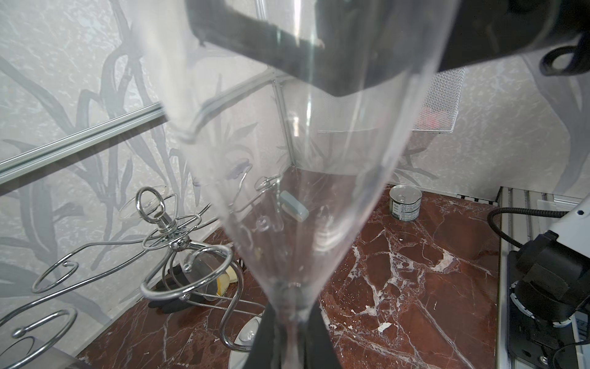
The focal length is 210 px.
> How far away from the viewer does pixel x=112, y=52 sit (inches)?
18 inches
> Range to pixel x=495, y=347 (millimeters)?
331 millimeters
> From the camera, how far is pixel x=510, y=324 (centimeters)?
34 centimeters
